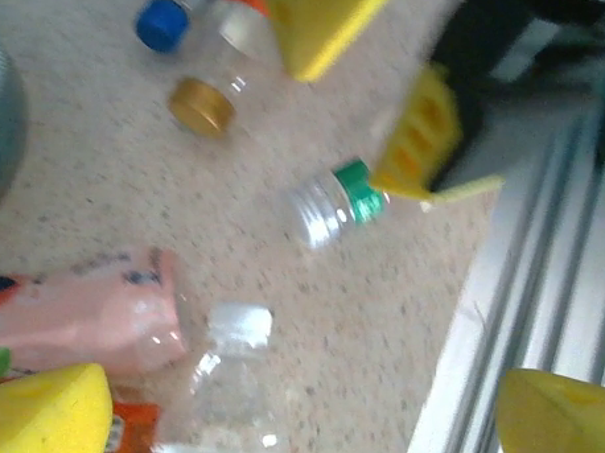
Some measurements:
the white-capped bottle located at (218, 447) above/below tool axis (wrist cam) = Down by 5 inches
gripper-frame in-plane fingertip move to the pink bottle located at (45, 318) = Left by 5 inches and down by 3 inches
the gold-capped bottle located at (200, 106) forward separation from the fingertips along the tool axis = 9 inches
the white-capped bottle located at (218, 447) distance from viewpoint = 9 inches
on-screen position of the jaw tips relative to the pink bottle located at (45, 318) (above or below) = Below
